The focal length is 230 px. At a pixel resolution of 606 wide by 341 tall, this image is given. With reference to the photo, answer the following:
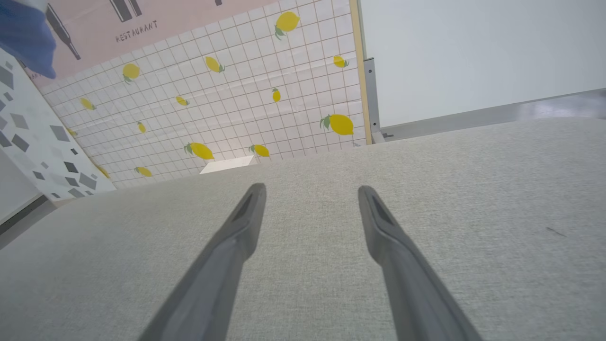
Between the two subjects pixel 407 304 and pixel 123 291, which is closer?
pixel 407 304

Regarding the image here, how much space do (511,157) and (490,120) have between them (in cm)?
84.4

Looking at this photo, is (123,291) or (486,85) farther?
(486,85)

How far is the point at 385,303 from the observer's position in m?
0.155

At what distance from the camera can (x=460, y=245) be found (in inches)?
6.90

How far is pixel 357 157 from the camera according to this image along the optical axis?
0.335 m

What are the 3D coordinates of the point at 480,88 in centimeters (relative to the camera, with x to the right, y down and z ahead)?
(66.3, -30.5, 85.3)

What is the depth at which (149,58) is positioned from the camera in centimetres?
76.2

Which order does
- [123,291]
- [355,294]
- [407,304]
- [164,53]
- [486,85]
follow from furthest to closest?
[486,85], [164,53], [123,291], [355,294], [407,304]

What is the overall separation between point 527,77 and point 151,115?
1.402 metres

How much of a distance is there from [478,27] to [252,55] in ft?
2.466

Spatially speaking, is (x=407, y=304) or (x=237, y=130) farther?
(x=237, y=130)

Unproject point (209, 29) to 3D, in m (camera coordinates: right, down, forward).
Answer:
(-0.283, -0.427, 0.695)

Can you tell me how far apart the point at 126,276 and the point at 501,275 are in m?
0.328

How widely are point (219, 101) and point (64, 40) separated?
572 millimetres

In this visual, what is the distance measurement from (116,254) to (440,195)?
1.193 ft

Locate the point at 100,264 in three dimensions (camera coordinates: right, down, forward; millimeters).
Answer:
(-235, 109, 261)

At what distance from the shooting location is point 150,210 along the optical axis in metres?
0.338

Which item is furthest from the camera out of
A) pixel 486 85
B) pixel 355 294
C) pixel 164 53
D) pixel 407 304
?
pixel 486 85

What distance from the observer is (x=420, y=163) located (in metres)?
0.279

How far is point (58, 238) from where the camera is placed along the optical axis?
0.341 metres

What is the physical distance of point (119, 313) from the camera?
0.197m

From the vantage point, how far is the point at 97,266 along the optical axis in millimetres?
259
